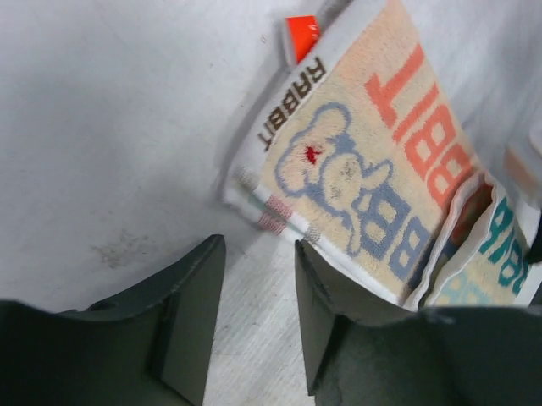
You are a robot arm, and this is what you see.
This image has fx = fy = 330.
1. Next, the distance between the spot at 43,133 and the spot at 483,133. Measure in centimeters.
They're about 29.5 centimeters apart.
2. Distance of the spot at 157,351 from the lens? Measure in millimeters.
It's 66 millimeters away.
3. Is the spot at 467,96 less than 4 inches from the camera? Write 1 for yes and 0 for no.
0
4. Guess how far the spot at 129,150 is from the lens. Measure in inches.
About 5.0 inches from the camera.
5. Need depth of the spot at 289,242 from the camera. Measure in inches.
7.0 inches or so.
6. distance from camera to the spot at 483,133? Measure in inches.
Looks like 10.4 inches.
